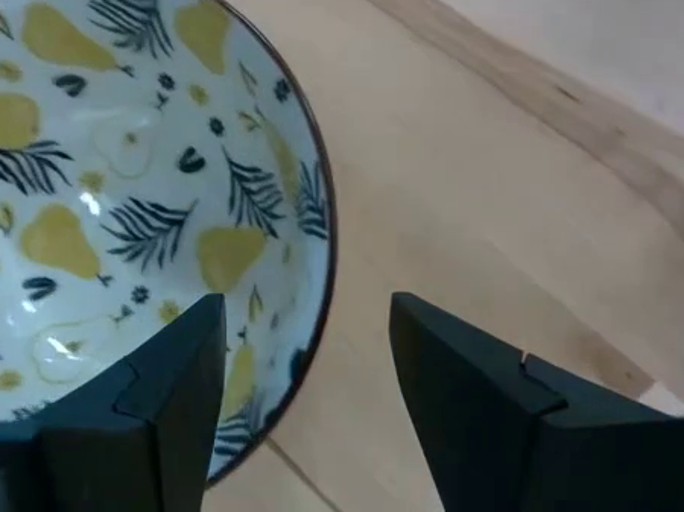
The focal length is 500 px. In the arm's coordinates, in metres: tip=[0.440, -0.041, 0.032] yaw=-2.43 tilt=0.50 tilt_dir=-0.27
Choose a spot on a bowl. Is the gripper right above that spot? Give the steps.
Bowl: at (87, 184)
Spot straight below the gripper: (319, 322)
Error right in the image ≈ -0.076 m
Error up in the image ≈ 0.036 m
Image right, in the arm's axes = (cos(yaw), sin(yaw)) = (cos(-2.43), sin(-2.43)) = (-0.757, -0.653)
Image up, in the arm's axes = (-sin(yaw), cos(yaw)) = (0.653, -0.757)
Move = error right · image right + error up · image up = -0.076 · (-0.757, -0.653) + 0.036 · (0.653, -0.757) = (0.081, 0.022) m
Target = tip + move = (0.440, -0.041) + (0.081, 0.022) = (0.521, -0.019) m
Distance to move = √(0.081² + 0.022²) = 0.084 m
Lined up (within 0.02 m)? 0.084 ≥ 0.02, so no
